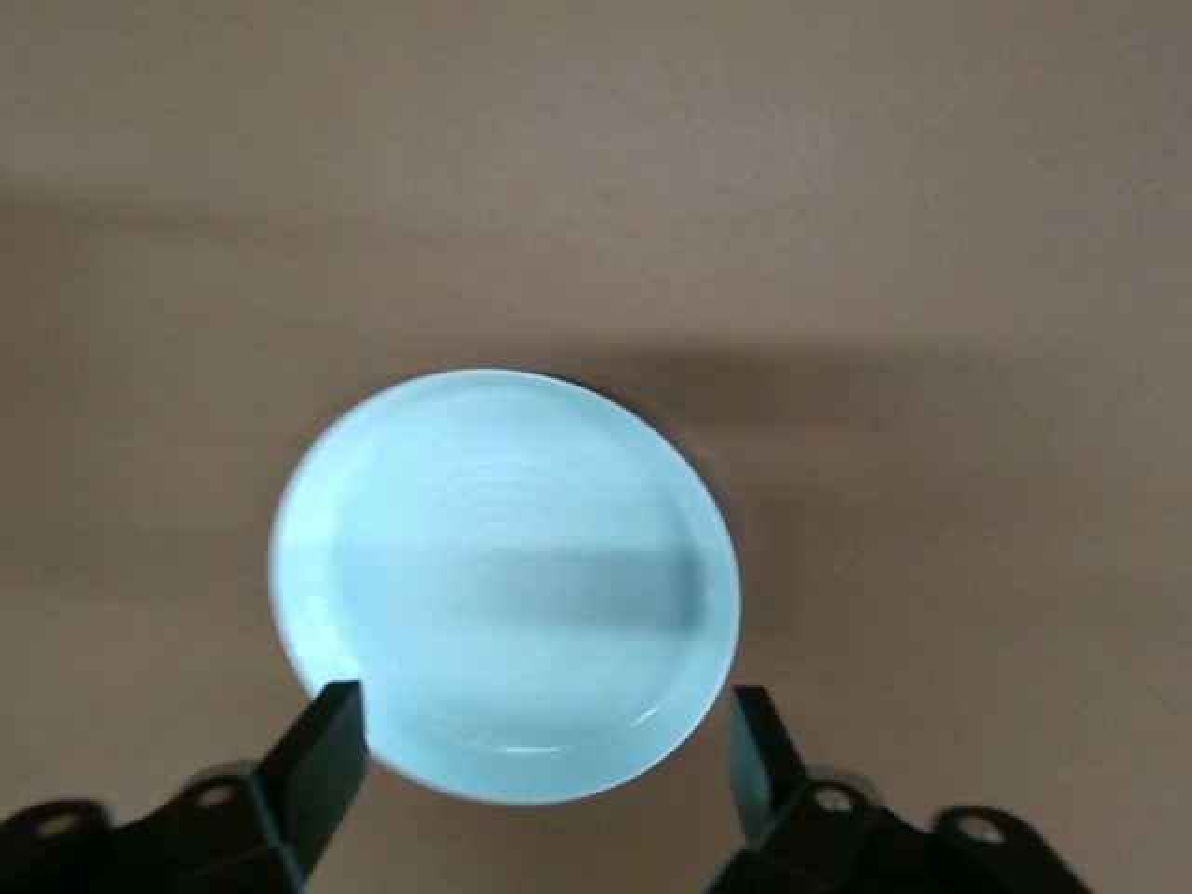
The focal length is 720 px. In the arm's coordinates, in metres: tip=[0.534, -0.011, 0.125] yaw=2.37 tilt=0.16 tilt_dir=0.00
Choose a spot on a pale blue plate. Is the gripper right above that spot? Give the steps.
Pale blue plate: at (498, 550)
Where the gripper would land: (606, 529)
Gap right in the picture ~ -0.045 m
Gap up in the picture ~ -0.010 m
Picture right, in the arm's axes = (cos(yaw), sin(yaw)) = (cos(2.37), sin(2.37)) = (-0.717, 0.697)
Picture up, in the arm's axes = (-sin(yaw), cos(yaw)) = (-0.697, -0.717)
Move = gap right * picture right + gap up * picture up = -0.045 * (-0.717, 0.697) + (-0.010) * (-0.697, -0.717) = (0.039, -0.024) m
Goal = tip + move = (0.534, -0.011) + (0.039, -0.024) = (0.573, -0.035) m
Distance to move = sqrt(0.039**2 + (-0.024)**2) = 0.046 m
Lined up (within 0.02 m)? 0.046 >= 0.02, so no
